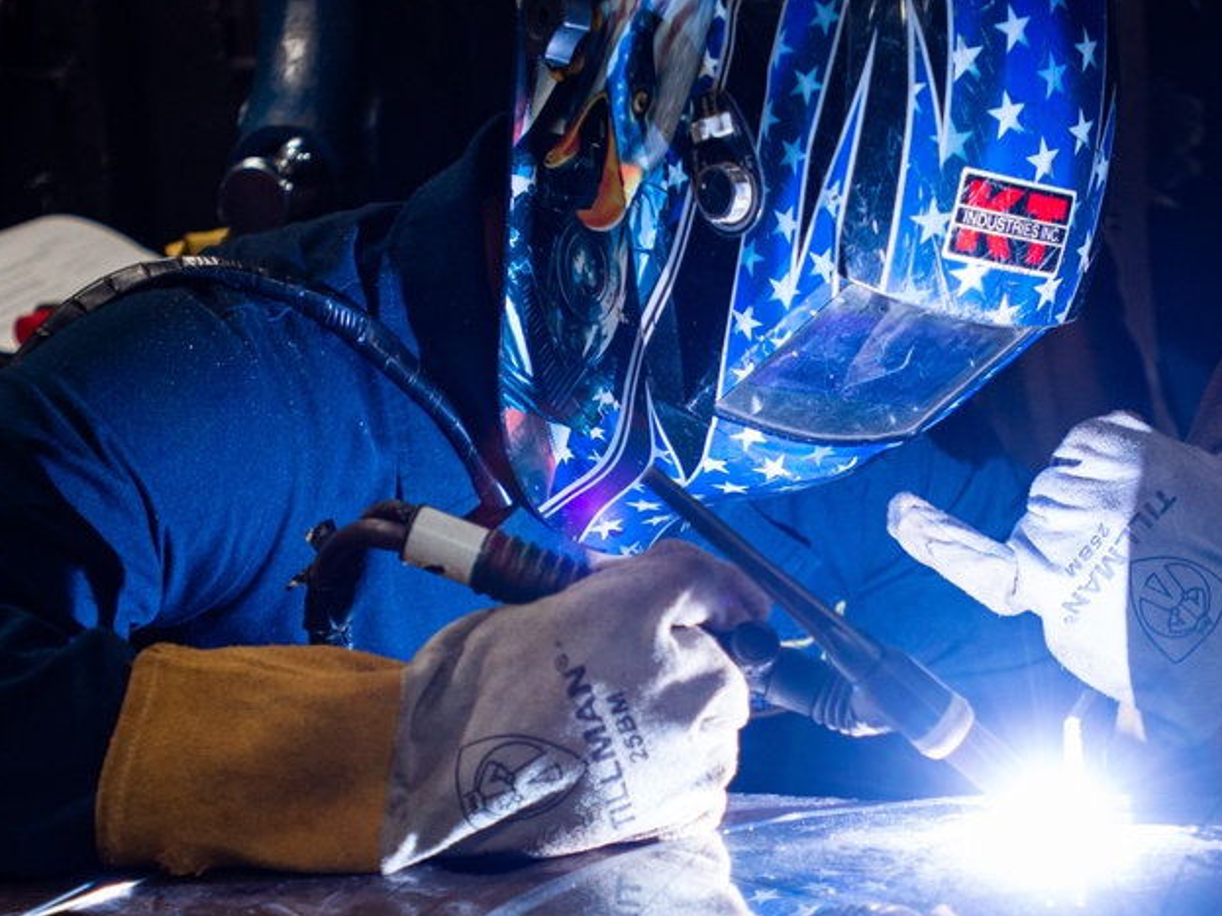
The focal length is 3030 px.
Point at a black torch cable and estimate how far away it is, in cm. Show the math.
Position in the image: (318, 310)
Endpoints: (128, 267), (512, 497)
Apparent size = sqrt((512 - 128)**2 + (497 - 267)**2) = 448 px
Actual size ~ 19.2 cm
Distance from the camera = focal length * actual size / apparent size = 3030 * 19.2 / 448 = 129.9 cm
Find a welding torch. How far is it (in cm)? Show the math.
Position in the image: (773, 667)
Endpoints: (314, 528), (999, 742)
Apparent size = sqrt((999 - 314)**2 + (742 - 528)**2) = 718 px
Actual size ~ 26.6 cm
Distance from the camera = focal length * actual size / apparent size = 3030 * 26.6 / 718 = 112.3 cm
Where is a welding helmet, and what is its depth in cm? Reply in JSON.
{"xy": [787, 177], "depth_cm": 119.4}
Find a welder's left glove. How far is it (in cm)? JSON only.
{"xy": [1148, 550], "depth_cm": 129.5}
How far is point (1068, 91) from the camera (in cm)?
120.4
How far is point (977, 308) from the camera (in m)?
1.206
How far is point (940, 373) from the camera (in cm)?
125.7
